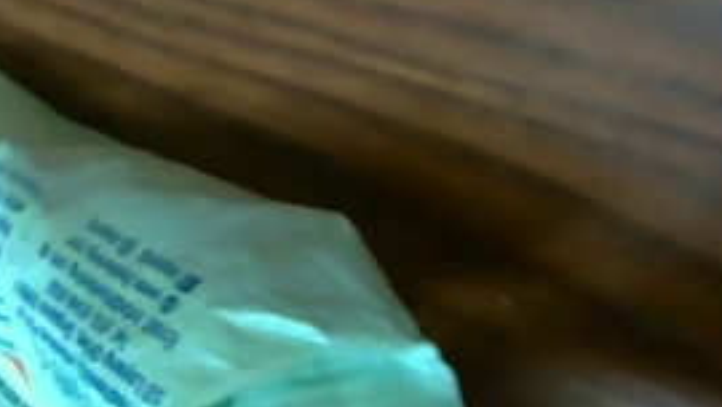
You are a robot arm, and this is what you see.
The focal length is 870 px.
**Question:** Estimate, in the real 3D scene, the distance from pixel [274, 92] to pixel [664, 22].
**Answer:** 1.8in.

**Question:** Estimate, in the real 3D scene, the distance from pixel [92, 20] to pixel [148, 22].
**Answer:** 0.4in.

**Question:** Estimate, in the real 3D scene, the distance from pixel [431, 108] to pixel [699, 231].
**Answer:** 1.2in.

**Question:** closer to camera: pixel [699, 231] or pixel [92, 20]?
**Answer:** Pixel [699, 231].

**Question:** What's the camera's distance to pixel [148, 22]?
**Answer:** 4.7in.

**Question:** From where this photo was taken, how far away is pixel [664, 22]?
**Answer:** 3.5in.

**Question:** how far away is pixel [431, 108] from the camera in this shot
**Answer:** 4.0in.

